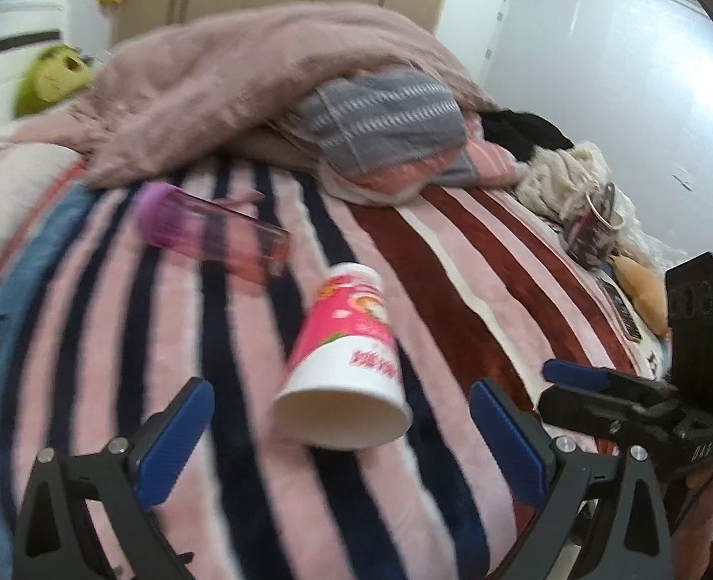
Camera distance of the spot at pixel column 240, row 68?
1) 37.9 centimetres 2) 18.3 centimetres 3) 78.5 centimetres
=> 1
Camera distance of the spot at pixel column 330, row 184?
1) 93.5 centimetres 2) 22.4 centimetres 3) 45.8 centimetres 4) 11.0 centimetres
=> 3
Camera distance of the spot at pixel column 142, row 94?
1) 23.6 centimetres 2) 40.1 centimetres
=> 2
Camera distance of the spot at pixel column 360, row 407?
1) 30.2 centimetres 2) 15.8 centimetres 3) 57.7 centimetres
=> 2
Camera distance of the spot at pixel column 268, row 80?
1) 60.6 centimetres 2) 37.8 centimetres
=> 2
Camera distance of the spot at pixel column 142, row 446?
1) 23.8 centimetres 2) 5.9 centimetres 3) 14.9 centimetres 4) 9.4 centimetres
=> 2
